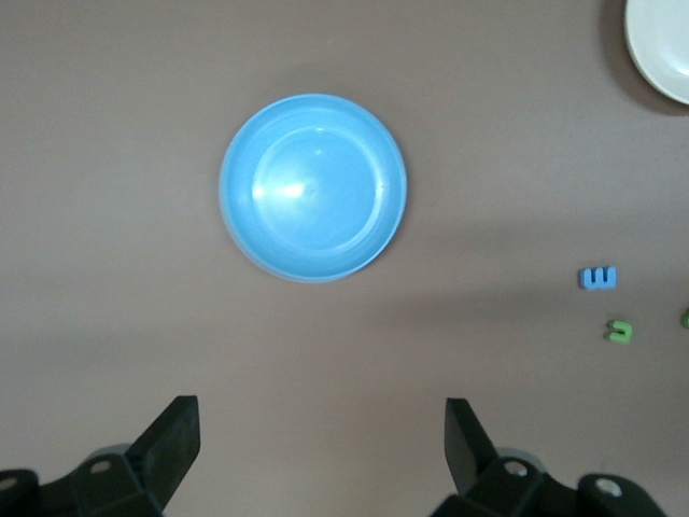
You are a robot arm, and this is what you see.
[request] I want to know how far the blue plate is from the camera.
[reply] 467 mm
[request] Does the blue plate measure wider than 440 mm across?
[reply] no
